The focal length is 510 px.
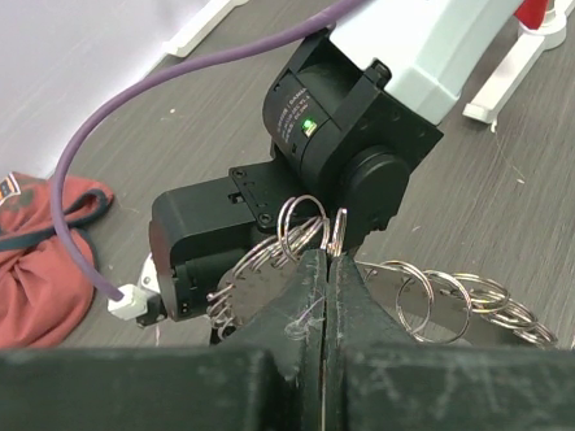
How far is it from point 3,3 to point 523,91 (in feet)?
2.177

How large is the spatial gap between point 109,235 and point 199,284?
442 mm

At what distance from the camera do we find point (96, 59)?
793 mm

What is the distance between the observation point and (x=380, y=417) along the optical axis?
0.112 feet

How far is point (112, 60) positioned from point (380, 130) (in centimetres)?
69.9

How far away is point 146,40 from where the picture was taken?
0.851 meters

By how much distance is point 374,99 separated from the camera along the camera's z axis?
214 millimetres

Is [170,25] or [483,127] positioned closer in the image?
[483,127]

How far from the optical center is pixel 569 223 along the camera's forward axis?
1.581ft

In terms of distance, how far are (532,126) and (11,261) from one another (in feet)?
2.023

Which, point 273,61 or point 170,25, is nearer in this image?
point 273,61

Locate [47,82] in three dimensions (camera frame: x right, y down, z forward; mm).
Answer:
(-340, -189, 746)

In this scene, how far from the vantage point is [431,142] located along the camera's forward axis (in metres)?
0.243

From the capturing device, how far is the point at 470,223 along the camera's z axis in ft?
1.689

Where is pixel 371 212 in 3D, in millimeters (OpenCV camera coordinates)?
(41, -2, 245)

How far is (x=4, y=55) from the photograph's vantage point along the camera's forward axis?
0.689m

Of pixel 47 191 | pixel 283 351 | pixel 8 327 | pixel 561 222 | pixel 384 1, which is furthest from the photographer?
pixel 47 191
